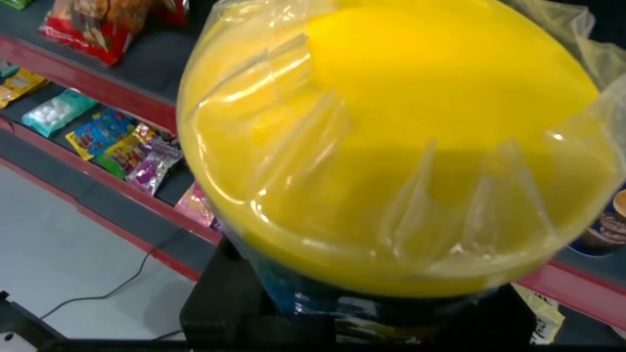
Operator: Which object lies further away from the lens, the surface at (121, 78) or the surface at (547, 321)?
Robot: the surface at (547, 321)
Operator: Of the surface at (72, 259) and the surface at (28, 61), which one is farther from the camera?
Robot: the surface at (72, 259)
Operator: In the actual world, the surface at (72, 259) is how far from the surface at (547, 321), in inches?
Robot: 60.7 inches
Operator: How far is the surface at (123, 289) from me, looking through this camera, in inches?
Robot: 47.6 inches
